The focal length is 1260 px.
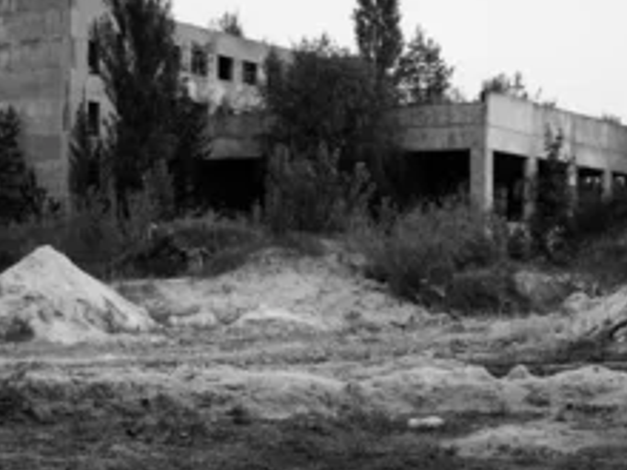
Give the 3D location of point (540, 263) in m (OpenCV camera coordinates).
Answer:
(5.07, 0.64, 27.99)

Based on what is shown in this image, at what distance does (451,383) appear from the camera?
10781 mm

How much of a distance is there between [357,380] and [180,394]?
167cm

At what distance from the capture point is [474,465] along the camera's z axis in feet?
26.1

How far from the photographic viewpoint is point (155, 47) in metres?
35.7

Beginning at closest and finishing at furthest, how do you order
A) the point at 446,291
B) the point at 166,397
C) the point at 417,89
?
the point at 166,397
the point at 446,291
the point at 417,89

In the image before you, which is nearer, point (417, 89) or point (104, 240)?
point (104, 240)

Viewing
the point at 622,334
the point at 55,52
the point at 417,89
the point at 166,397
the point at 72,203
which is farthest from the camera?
the point at 417,89

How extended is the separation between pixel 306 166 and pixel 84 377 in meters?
19.3

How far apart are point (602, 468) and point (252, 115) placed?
1299 inches

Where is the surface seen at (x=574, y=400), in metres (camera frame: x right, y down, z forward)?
(2.19, 1.39, 10.42)

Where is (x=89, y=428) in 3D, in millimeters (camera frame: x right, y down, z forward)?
(-1635, 1419, 9149)

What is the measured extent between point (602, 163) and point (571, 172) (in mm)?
5512

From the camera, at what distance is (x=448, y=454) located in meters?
8.33

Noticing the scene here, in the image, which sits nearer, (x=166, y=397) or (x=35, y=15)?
(x=166, y=397)

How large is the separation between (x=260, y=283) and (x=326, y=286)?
4.29ft

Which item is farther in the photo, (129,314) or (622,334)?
(129,314)

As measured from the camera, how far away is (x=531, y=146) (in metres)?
38.9

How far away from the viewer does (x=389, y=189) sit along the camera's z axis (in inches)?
1511

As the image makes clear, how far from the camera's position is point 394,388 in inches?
415

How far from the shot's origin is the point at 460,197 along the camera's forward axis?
31081 mm

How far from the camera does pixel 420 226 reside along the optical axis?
25824 mm

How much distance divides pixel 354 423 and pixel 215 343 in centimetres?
832
